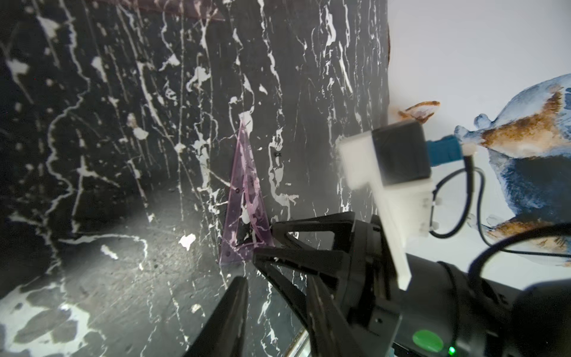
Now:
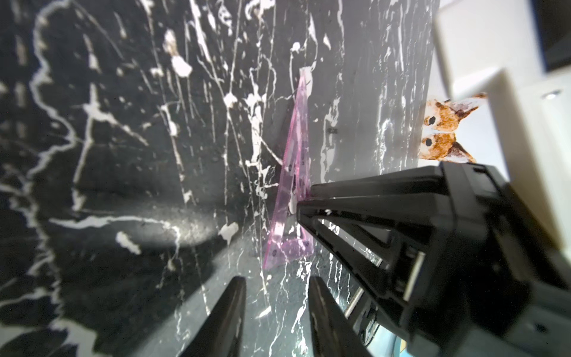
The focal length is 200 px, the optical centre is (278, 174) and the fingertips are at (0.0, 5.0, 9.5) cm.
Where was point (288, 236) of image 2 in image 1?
[243, 241]
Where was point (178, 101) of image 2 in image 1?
[140, 155]
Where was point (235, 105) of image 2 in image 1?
[184, 150]
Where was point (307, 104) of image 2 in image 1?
[249, 138]
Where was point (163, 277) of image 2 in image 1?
[136, 275]
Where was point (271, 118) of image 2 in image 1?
[216, 154]
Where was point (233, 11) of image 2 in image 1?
[177, 89]
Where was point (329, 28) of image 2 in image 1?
[263, 79]
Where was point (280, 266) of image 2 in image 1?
[238, 266]
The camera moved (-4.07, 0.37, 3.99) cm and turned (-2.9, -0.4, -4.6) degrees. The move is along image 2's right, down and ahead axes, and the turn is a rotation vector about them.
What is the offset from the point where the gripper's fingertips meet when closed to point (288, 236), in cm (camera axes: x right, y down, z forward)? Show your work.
Match in image 1: (243, 241)
Lens distortion: small
Corrected for the turn = (243, 241) rotated by (2.9, 0.4, 4.6) degrees = (240, 227)
Disparity in x = 240 − 288 = -48 px
Pixels from centre = 240 − 278 = -38 px
Depth = (focal length × move right − pixels from centre × move ahead) ÷ disparity = (200 × (-4.07) − (-38) × 3.99) ÷ (-48) = (-814 − (-151.62)) ÷ (-48) = -662.38 ÷ (-48) = 13.8 cm
Right of the camera ≈ 0.7 cm
Down from the camera ≈ 4.0 cm
From the fingertips = (right, down, depth) − fingertips = (0.7, 4.0, 13.8) − (0.0, 5.0, 9.5) = (0.7, -1.0, 4.3) cm
Is that point where the fingertips would close? no
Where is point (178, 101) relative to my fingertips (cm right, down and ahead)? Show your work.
Match in image 1: (140, 155)
Lens distortion: small
Corrected for the turn = (140, 155) rotated by (2.9, 0.4, 4.6) degrees = (143, 134)
Disparity in x = 143 − 178 = -35 px
Pixels from centre = 143 − 278 = -135 px
Depth = (focal length × move right − pixels from centre × move ahead) ÷ disparity = (200 × (-4.07) − (-135) × 3.99) ÷ (-35) = (-814 − (-538.65)) ÷ (-35) = -275.35 ÷ (-35) = 7.9 cm
Right of the camera ≈ -3.9 cm
Down from the camera ≈ -2.7 cm
From the fingertips = (right, down, depth) − fingertips = (-3.9, -2.7, 7.9) − (0.0, 5.0, 9.5) = (-3.9, -7.7, -1.6) cm
Is that point where the fingertips would close? no
